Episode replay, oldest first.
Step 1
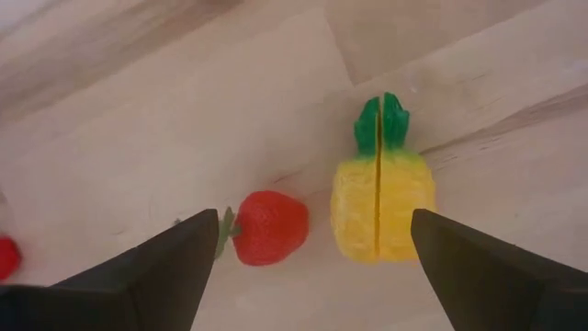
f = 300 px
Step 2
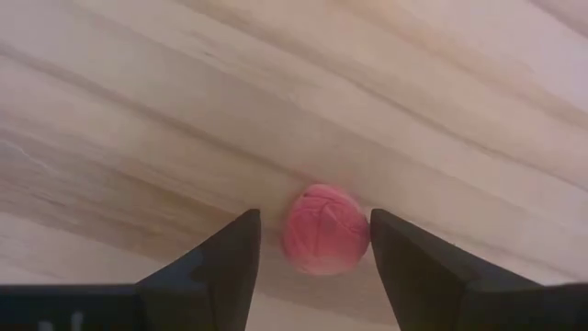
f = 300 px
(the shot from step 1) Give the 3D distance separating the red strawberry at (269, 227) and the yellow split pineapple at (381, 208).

That's roughly 56 mm.

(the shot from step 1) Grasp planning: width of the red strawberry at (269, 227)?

Maybe 40 mm.

